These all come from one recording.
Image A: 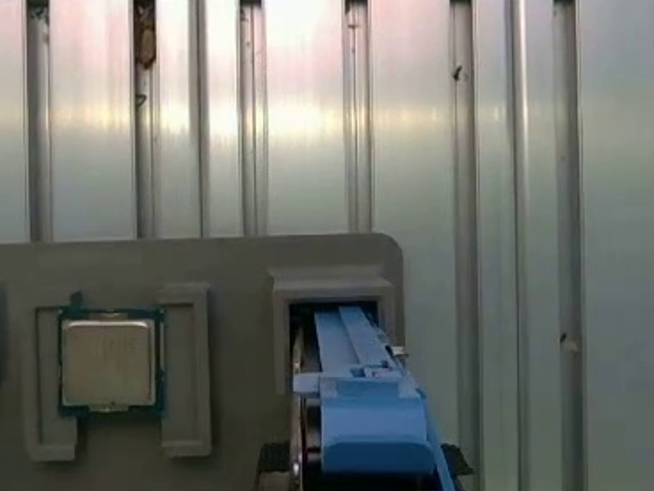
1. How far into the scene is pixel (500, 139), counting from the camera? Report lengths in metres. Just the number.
0.27
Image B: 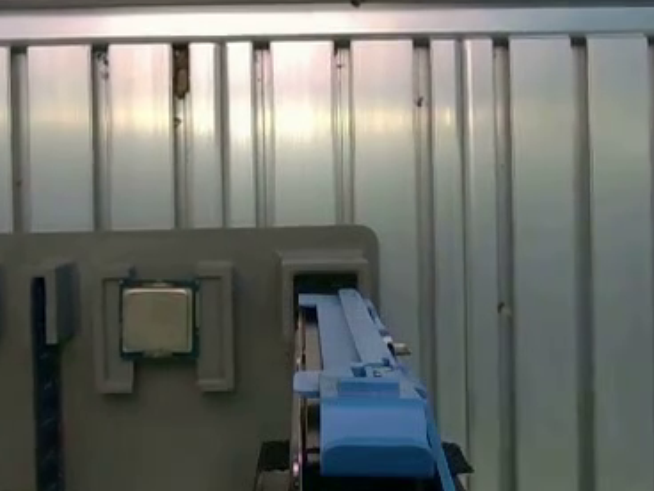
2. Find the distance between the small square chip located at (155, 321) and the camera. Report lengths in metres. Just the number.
0.33
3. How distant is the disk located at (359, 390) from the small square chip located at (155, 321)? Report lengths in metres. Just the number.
0.22
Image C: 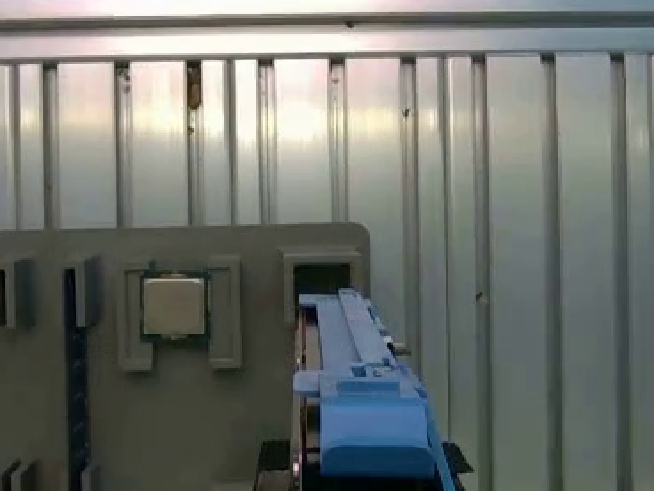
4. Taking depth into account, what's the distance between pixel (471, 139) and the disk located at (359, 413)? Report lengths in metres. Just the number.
0.30
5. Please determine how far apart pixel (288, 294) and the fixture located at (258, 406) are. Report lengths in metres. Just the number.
0.07
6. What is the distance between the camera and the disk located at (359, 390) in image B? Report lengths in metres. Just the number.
0.13
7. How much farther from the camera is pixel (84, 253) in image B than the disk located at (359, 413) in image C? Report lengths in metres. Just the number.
0.22
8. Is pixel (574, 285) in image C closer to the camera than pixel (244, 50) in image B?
no
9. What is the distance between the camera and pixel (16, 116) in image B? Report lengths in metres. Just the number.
0.34
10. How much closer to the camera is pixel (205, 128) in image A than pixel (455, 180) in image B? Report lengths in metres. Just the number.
0.09
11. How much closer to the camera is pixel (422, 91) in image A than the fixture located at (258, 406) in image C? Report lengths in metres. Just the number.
0.12
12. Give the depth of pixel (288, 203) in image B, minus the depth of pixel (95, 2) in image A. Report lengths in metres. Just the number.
0.09
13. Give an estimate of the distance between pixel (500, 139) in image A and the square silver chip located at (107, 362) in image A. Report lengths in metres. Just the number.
0.16
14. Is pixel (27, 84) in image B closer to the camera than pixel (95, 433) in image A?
no
